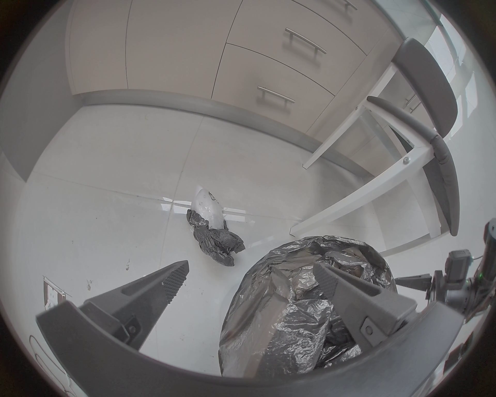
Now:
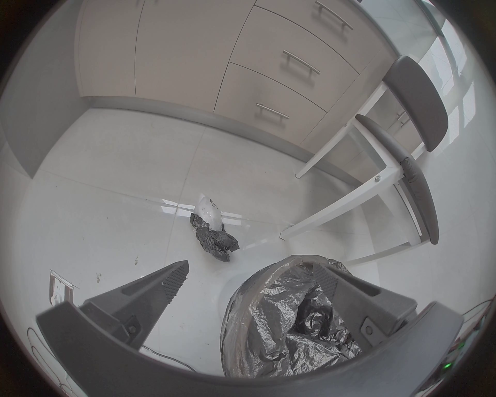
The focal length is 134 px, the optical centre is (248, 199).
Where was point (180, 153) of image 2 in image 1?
[175, 144]
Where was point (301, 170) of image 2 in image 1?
[309, 160]
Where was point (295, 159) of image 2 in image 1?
[301, 148]
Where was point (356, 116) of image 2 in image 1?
[368, 98]
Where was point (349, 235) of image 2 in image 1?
[361, 229]
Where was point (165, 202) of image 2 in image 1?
[159, 198]
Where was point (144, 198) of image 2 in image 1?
[135, 194]
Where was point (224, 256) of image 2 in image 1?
[227, 259]
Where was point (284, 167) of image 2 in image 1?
[290, 157]
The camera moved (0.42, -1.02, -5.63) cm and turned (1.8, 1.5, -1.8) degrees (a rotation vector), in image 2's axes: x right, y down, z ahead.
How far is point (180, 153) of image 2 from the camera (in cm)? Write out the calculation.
In image 1: (175, 144)
Lens distortion: too large to triangulate
Depth ≈ 48.4 cm
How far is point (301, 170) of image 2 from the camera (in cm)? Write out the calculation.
In image 1: (309, 160)
Lens distortion: too large to triangulate
Depth ≈ 65.7 cm
